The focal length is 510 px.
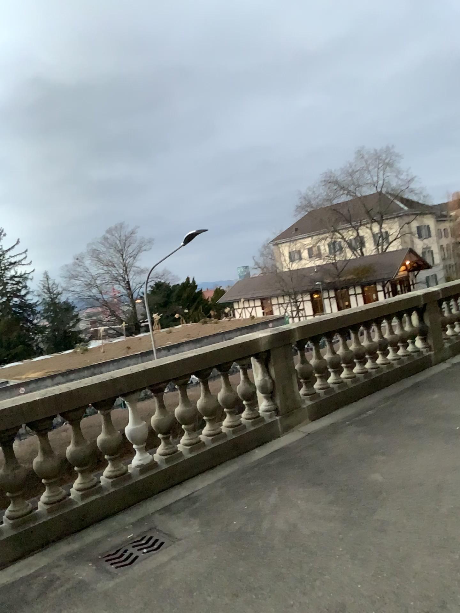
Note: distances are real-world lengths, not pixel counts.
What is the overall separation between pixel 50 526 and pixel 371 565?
2297mm

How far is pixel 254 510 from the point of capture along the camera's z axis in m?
3.63

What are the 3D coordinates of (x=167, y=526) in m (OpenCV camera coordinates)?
(-0.44, 1.63, 3.64)

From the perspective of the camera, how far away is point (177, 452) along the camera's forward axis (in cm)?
454

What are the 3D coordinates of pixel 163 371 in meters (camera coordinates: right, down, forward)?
(-0.58, 0.62, 4.43)

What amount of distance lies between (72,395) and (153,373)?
0.73 meters

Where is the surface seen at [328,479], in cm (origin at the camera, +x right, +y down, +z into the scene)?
(76, 138, 389)

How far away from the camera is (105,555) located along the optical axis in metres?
3.37

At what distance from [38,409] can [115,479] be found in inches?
35.0

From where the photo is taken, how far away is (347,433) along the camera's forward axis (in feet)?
16.0

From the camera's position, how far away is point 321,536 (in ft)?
10.00

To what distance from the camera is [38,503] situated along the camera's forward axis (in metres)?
3.71

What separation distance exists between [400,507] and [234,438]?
79.3 inches

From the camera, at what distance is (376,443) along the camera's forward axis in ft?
14.7

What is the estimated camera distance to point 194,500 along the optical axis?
402 cm

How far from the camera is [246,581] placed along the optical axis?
2.73 m
